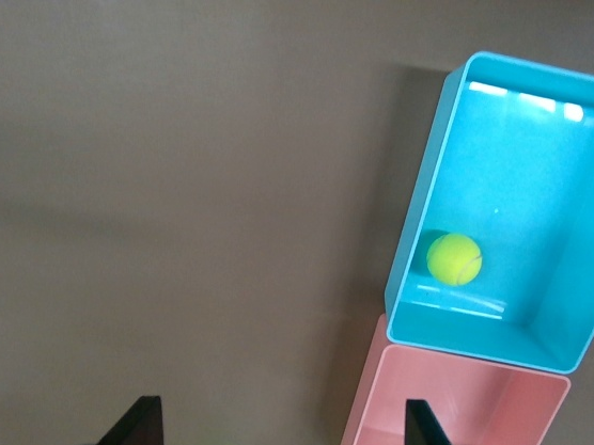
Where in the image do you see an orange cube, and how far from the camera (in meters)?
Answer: no orange cube in this image
am i left of the tennis ball located at 455,258
(yes/no)
Answer: yes
